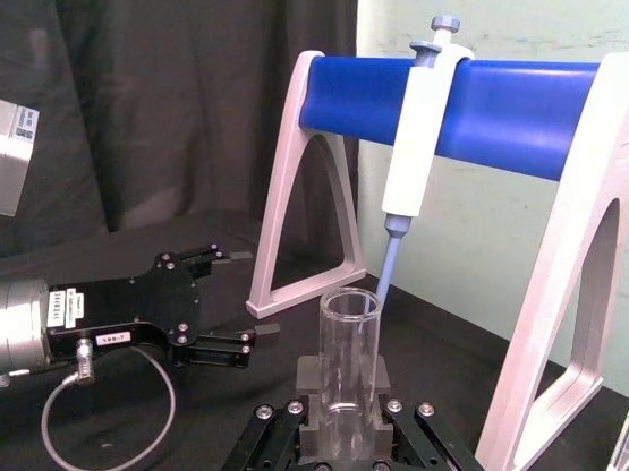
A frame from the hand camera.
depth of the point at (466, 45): 70.2 centimetres
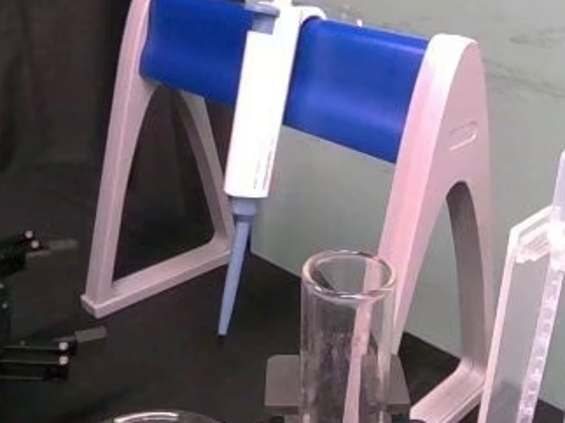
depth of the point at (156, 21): 52.0 centimetres
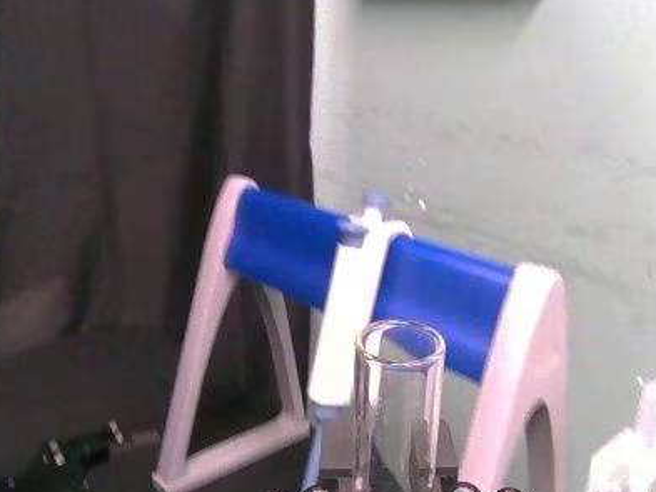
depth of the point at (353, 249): 41.0 centimetres
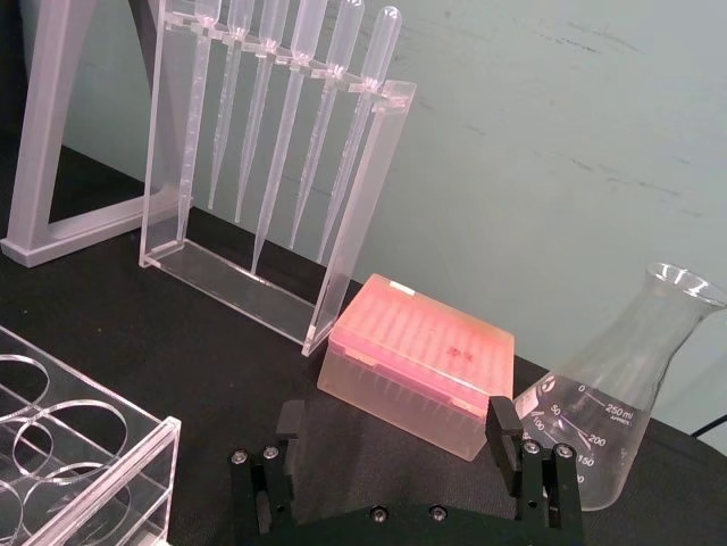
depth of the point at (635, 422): 25.7 centimetres
